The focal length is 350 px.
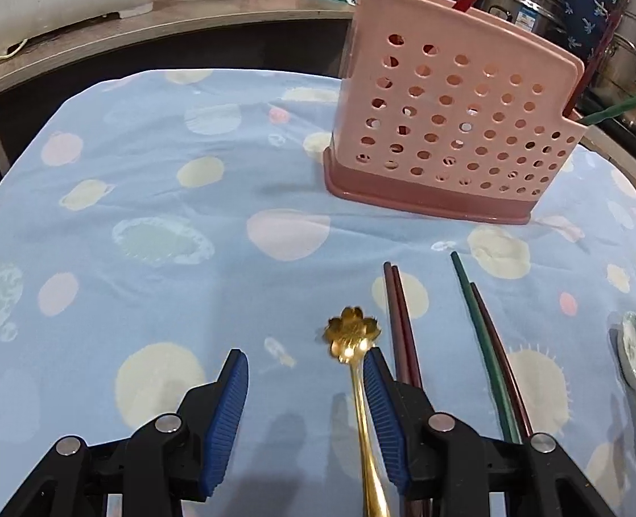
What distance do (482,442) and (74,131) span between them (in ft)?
1.208

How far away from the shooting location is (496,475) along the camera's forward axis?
62mm

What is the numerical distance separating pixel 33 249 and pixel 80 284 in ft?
0.186

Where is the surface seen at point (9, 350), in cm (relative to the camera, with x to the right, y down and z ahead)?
(-16.9, 5.0, 13.2)

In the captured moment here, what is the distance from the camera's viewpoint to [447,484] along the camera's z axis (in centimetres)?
5.5

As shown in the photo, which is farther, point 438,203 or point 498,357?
point 438,203

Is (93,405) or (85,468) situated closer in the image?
(85,468)

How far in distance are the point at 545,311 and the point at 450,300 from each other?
0.261 feet

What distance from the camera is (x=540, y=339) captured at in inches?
7.48

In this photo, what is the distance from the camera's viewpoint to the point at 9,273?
0.528ft

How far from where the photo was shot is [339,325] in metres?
0.170

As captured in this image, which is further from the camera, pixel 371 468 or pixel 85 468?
pixel 371 468

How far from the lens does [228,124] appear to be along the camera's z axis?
273 mm

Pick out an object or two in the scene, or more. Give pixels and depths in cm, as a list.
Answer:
- worktop [132, 294]: 17.1 cm

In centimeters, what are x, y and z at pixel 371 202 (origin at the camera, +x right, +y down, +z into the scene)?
(3.8, -4.0, 24.3)

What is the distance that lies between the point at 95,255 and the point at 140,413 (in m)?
0.104

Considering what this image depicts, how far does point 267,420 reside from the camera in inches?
5.60

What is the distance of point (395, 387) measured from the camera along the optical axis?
9.3 centimetres
